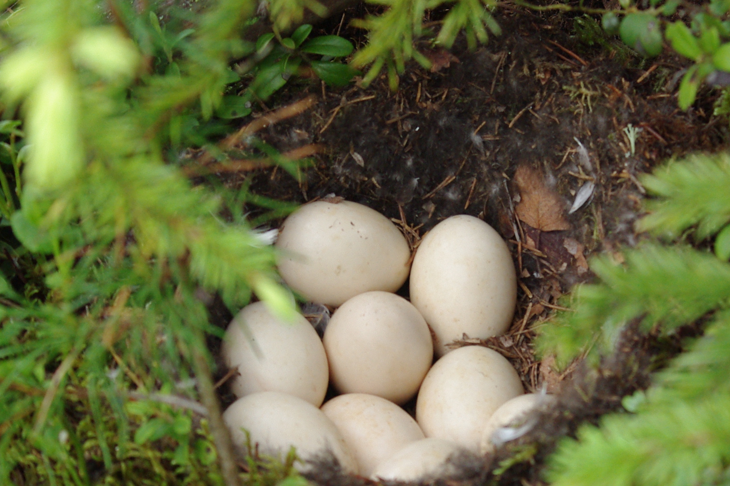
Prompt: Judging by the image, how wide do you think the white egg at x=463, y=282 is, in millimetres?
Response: 52 mm.

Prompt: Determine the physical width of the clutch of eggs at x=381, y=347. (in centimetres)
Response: 14.4 cm.

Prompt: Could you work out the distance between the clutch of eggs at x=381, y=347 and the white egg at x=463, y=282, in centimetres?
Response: 5.4 cm.

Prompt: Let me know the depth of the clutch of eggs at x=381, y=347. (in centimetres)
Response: 63.9 cm.

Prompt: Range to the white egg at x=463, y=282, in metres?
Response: 0.650 m.

